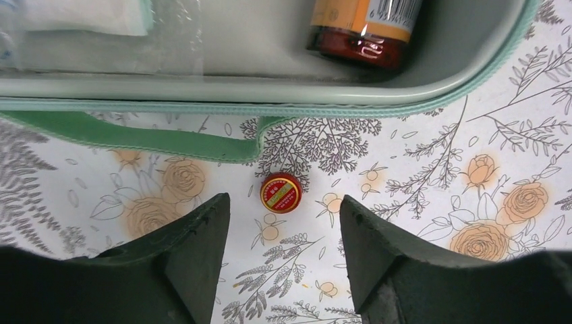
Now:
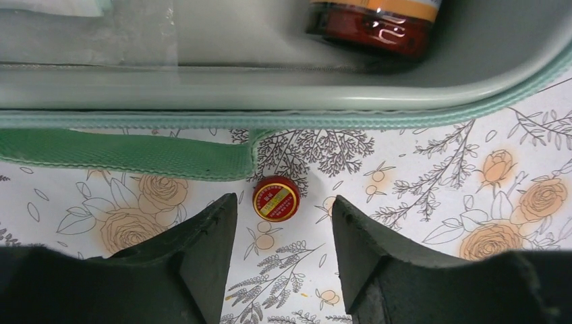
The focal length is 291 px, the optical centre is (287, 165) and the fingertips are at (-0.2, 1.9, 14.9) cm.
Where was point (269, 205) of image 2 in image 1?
[274, 197]
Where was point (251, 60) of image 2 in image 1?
[263, 72]
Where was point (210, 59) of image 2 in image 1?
[229, 70]
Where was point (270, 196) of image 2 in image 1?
[276, 190]
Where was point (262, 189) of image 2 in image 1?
[269, 183]
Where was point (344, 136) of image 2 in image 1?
[341, 139]
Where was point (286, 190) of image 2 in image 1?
[289, 185]
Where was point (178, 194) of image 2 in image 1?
[196, 186]
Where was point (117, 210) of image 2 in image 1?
[142, 199]
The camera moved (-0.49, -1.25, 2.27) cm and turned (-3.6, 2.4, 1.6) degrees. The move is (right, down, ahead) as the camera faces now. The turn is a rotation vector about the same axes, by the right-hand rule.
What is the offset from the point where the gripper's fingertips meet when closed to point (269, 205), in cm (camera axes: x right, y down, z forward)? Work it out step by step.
In image 1: (274, 197)
Lens distortion: small
Without the rotation = (274, 197) rotated by (3.6, -2.4, -1.6) degrees = (262, 179)
Disparity in y = 179 - 205 = -26 px
Pixels from centre = 179 - 165 = 14 px
Depth = (focal length · move down - pixels from centre · move ahead) / disparity = (291 · (-1.25) - 14 · 2.27) / (-26) = (-363.75 - 31.78) / (-26) = -395.53 / (-26) = 15.2 cm
Right of the camera = (x - centre x) · depth / focal length = (269 - 287) · 15.2 / 291 = -0.9 cm
Down from the camera = (y - centre y) · depth / focal length = (205 - 165) · 15.2 / 291 = 2.1 cm
From the fingertips = (right, down, depth) - fingertips = (-0.9, 2.1, 15.2) - (-0.2, 1.9, 14.9) = (-0.7, 0.2, 0.3) cm
Would the fingertips close on that exact spot? yes
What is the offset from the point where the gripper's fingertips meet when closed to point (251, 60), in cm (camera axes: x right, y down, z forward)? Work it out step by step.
In image 1: (263, 72)
Lens distortion: small
Without the rotation = (263, 72) rotated by (3.6, -2.4, -1.6) degrees = (247, 52)
Disparity in y = 52 - 60 = -8 px, too small to triangulate
Depth ≈ 13.0 cm
Right of the camera = (x - centre x) · depth / focal length = (251 - 287) · 13.0 / 291 = -1.6 cm
Down from the camera = (y - centre y) · depth / focal length = (60 - 165) · 13.0 / 291 = -4.7 cm
From the fingertips = (right, down, depth) - fingertips = (-1.6, -4.7, 13.0) - (-0.2, 1.9, 14.9) = (-1.4, -6.6, -1.9) cm
Would the fingertips close on that exact spot? no
